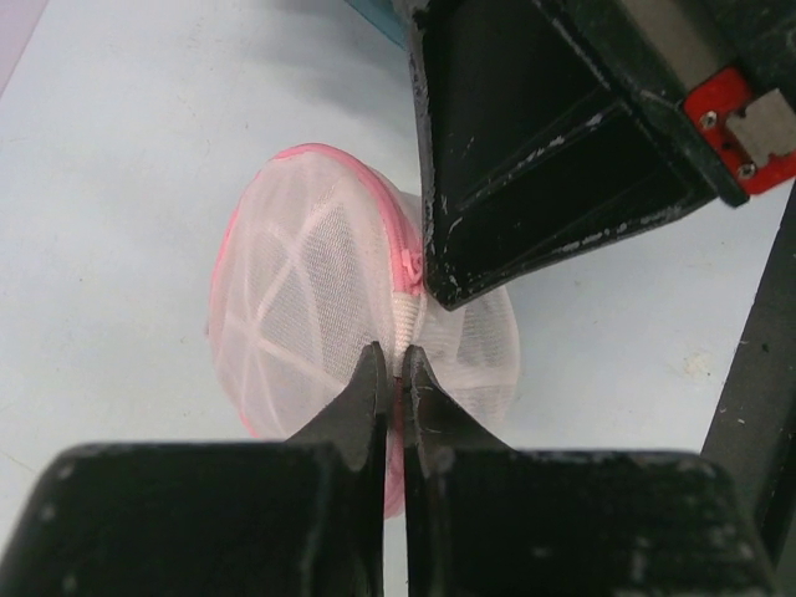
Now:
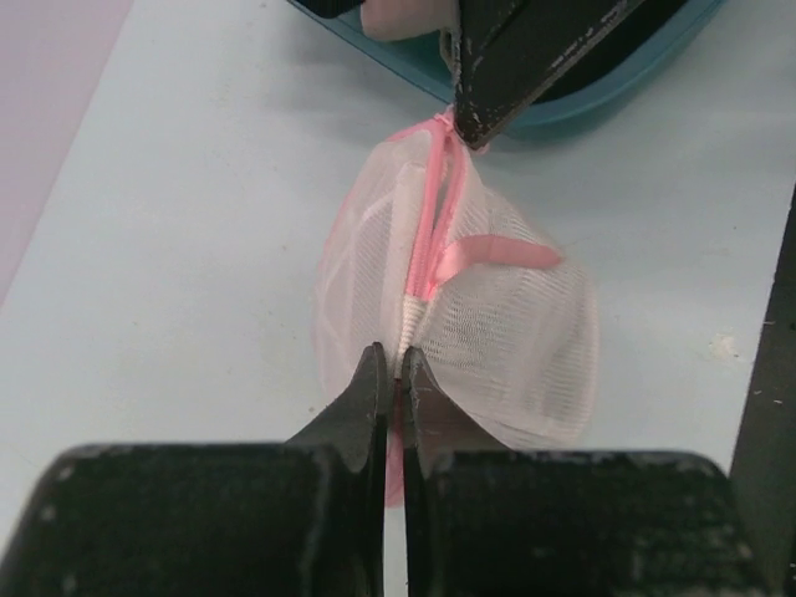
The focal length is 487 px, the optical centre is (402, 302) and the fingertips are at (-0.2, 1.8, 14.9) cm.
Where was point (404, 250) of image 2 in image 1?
[373, 253]
